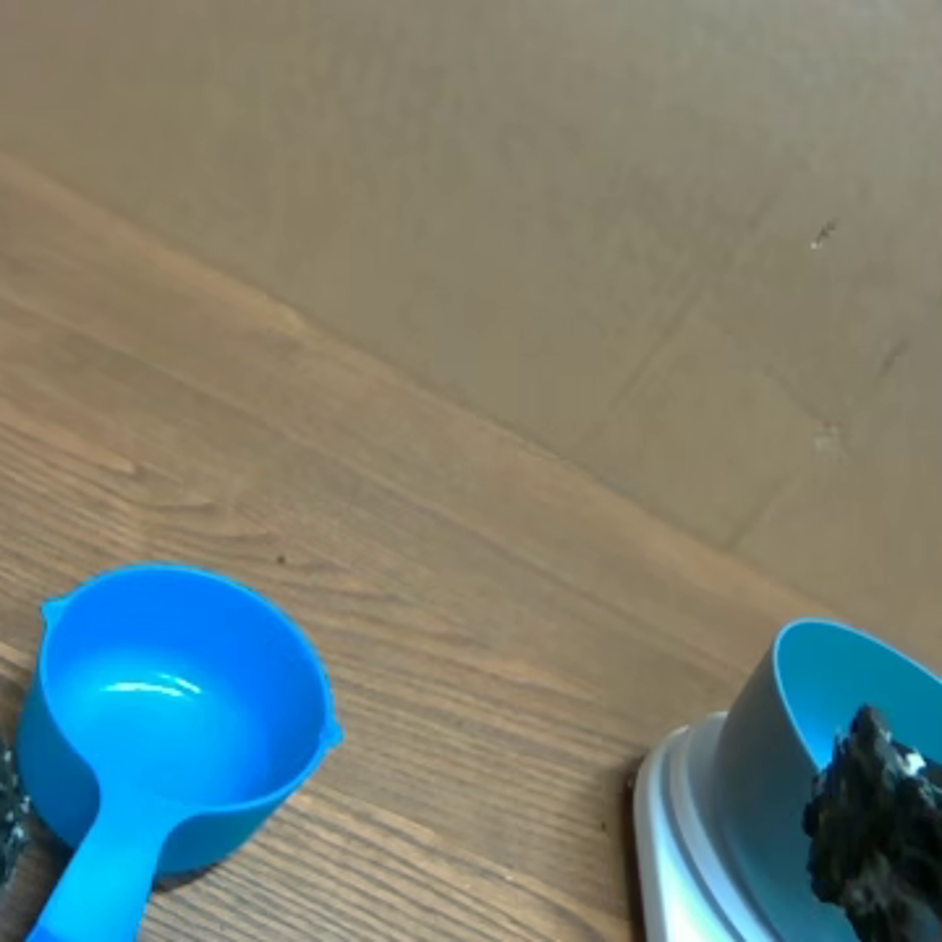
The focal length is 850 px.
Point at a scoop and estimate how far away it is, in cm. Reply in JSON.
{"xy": [176, 707], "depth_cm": 27.3}
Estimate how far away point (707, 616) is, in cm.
55.9
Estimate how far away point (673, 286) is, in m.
0.586
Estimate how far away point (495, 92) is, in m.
0.540
